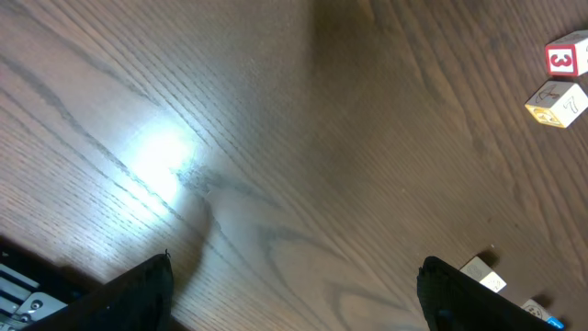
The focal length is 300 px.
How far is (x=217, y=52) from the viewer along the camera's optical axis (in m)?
0.250

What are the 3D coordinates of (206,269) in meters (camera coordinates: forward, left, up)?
(0.319, 0.097, -0.111)

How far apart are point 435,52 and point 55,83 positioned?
0.330m

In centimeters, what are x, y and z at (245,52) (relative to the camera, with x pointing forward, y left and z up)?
(25.3, 4.3, 9.6)

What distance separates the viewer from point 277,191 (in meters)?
0.298

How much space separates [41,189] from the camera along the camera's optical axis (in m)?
0.272

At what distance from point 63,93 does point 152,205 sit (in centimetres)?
12.1

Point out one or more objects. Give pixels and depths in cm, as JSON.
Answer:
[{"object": "cream cube", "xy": [556, 101], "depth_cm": 27.2}]

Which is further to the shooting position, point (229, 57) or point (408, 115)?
point (408, 115)

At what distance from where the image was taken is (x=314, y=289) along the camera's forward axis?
1.124 ft

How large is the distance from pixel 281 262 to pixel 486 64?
285mm

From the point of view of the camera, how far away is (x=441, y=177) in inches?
12.36

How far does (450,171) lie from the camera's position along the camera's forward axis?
0.313 metres

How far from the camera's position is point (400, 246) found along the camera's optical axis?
33.7 cm

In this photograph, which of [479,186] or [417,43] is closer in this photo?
[417,43]

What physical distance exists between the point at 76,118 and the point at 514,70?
405mm

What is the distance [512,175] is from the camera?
323mm

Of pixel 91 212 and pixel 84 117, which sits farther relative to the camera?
pixel 91 212
